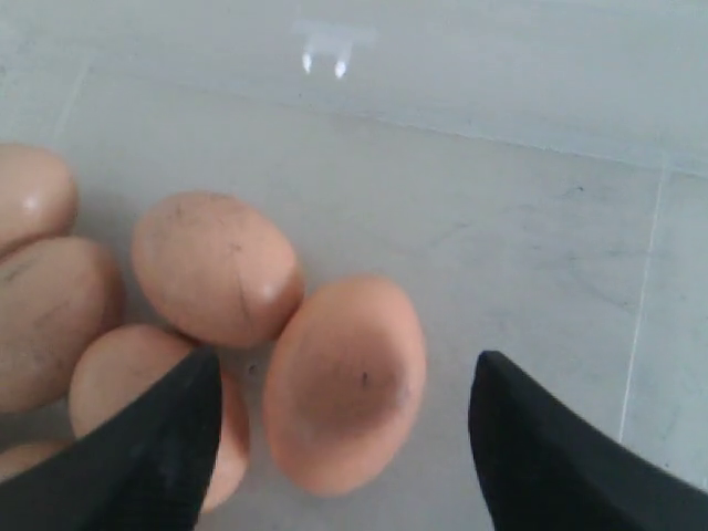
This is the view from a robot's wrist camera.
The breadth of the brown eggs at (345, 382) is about 41 mm.
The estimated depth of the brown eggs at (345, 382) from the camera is 132 mm.
